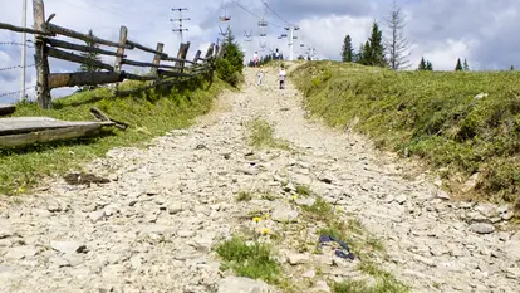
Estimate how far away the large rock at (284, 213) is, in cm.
549.6
